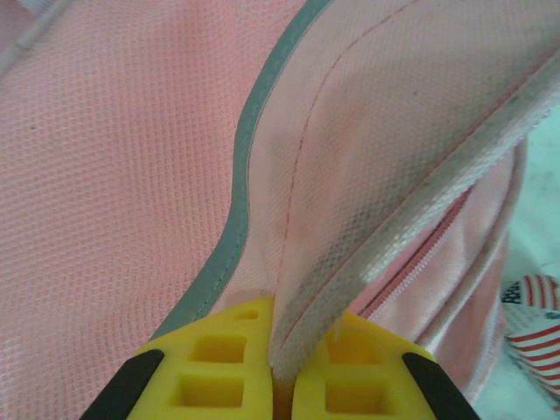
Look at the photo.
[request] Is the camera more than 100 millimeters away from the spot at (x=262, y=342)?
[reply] no
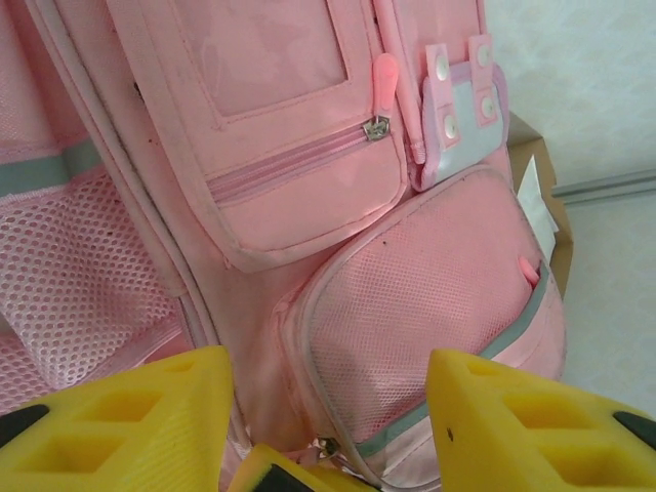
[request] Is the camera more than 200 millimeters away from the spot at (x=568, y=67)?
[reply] yes
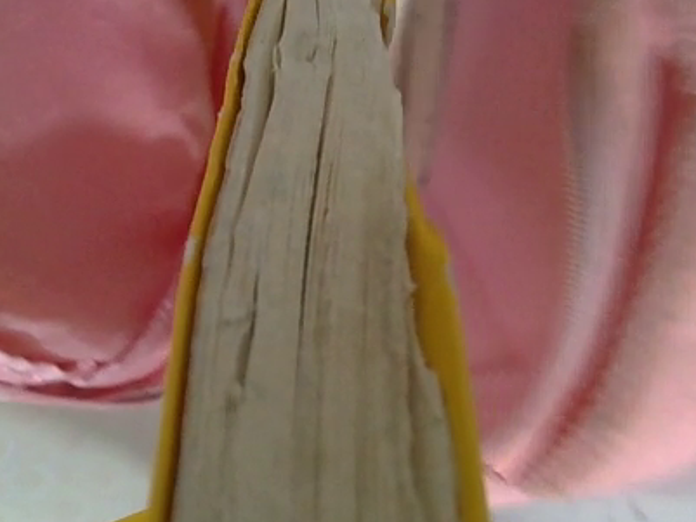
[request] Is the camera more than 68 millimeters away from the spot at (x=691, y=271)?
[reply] yes
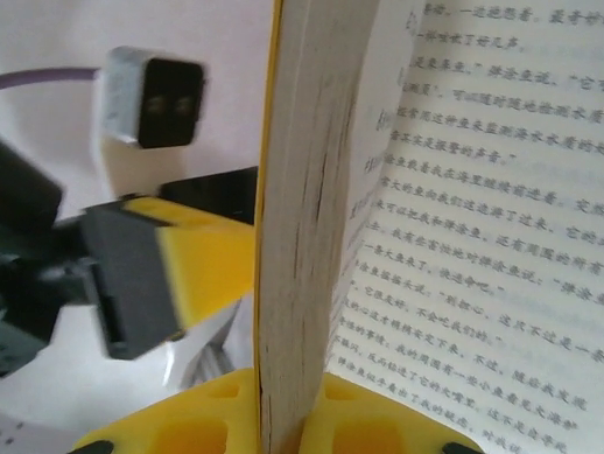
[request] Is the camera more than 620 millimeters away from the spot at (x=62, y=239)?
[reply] no
